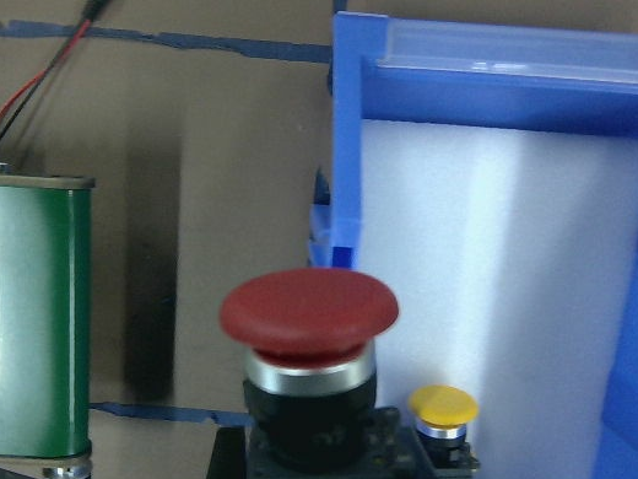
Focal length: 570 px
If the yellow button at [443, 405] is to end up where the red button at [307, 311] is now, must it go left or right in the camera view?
Left.
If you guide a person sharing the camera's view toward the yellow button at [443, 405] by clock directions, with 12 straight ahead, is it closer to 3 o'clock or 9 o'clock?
3 o'clock.
